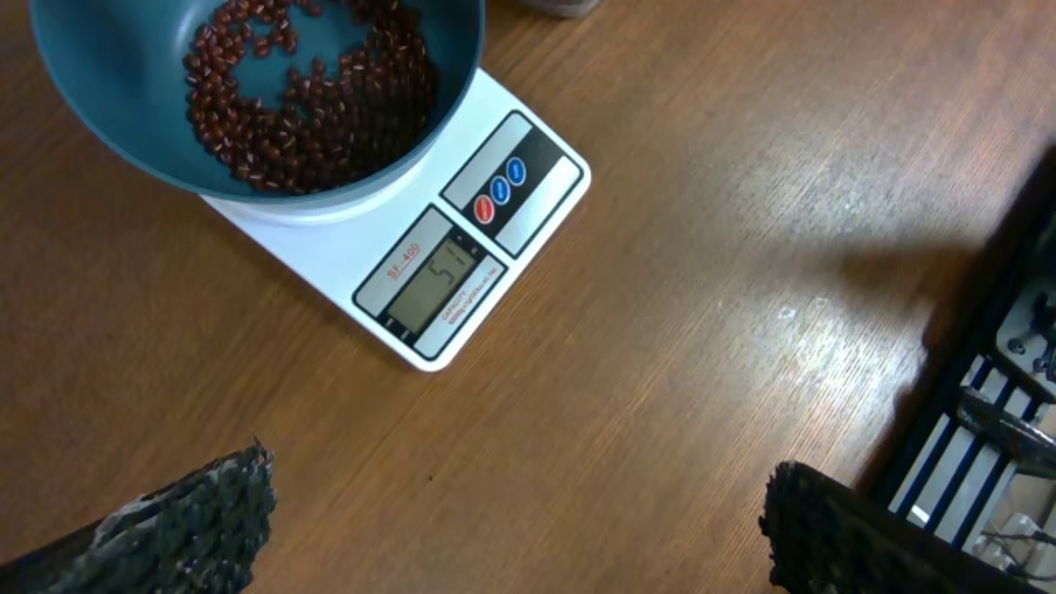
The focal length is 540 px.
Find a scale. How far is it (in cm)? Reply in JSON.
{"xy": [416, 253], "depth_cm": 28.9}
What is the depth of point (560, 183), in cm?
30.9
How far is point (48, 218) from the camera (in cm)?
28.2
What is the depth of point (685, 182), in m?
0.339
